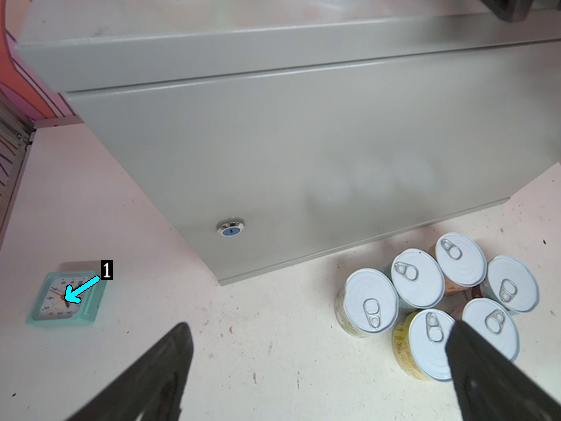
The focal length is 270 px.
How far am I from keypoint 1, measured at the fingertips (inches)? 16.3in.
